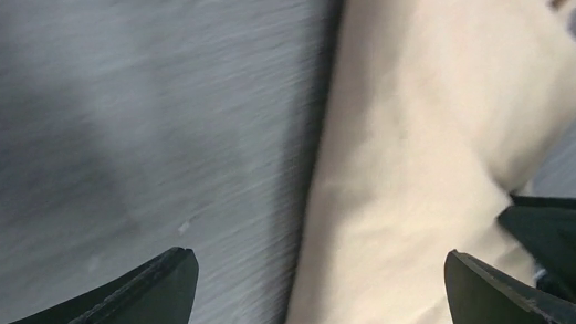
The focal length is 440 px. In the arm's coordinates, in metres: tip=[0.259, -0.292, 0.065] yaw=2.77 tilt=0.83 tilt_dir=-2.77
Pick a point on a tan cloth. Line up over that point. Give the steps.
Tan cloth: at (462, 74)
Spot straight below the gripper: (243, 212)
Gap right in the picture ≈ 0.105 m
Gap up in the picture ≈ 0.056 m
Picture right, in the arm's axes = (cos(yaw), sin(yaw)) = (cos(2.77), sin(2.77)) = (-0.932, 0.363)
Picture up, in the arm's axes = (-sin(yaw), cos(yaw)) = (-0.363, -0.932)
Move = gap right × picture right + gap up × picture up = 0.105 × (-0.932, 0.363) + 0.056 × (-0.363, -0.932) = (-0.118, -0.014) m
New position = tip + move = (0.259, -0.292) + (-0.118, -0.014) = (0.141, -0.306) m
Length of the move = √((-0.118)² + (-0.014)²) = 0.119 m
Already lined up (within 0.02 m)? 0.119 ≥ 0.02, so no
